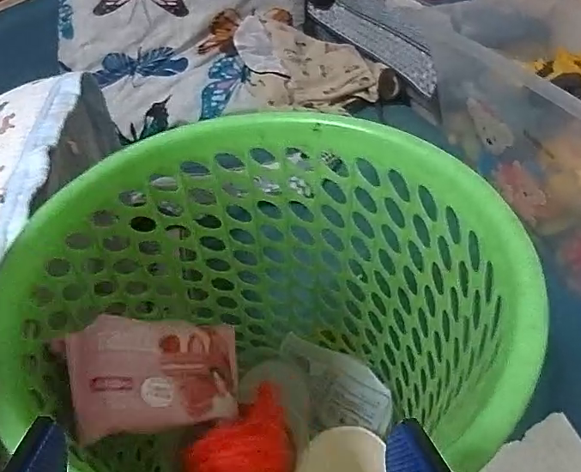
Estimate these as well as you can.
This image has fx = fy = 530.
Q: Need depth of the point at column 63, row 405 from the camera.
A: 23.3 centimetres
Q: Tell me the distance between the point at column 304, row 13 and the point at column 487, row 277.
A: 110.1 centimetres
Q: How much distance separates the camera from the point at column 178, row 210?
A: 35.1 centimetres
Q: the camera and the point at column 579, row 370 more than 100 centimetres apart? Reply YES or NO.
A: NO
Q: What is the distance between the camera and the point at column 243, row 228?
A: 37.9 centimetres
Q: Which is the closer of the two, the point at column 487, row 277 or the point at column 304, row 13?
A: the point at column 487, row 277
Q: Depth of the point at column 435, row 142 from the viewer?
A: 90.6 centimetres
